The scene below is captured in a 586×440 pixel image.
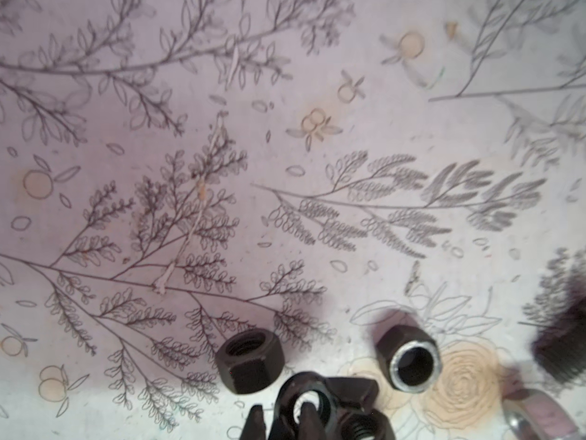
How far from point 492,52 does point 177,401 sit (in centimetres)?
16.9

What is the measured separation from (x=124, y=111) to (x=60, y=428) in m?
0.11

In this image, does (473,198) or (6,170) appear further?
(473,198)

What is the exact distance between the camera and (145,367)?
115 mm

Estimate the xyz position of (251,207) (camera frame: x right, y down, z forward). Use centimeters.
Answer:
(-1.5, -0.4, 11.4)

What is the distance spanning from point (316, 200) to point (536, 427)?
11.6 cm

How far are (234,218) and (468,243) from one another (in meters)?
0.09

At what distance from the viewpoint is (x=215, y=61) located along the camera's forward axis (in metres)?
0.11

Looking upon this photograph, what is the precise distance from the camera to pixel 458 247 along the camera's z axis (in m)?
0.13

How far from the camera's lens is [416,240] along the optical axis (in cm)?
12.4

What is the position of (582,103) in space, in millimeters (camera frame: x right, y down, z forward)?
(111, -41, 127)

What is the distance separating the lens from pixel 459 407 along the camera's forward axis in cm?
13.4

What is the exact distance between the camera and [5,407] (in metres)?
0.11

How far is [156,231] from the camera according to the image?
0.11 metres

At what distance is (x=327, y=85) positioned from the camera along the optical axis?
4.47 inches
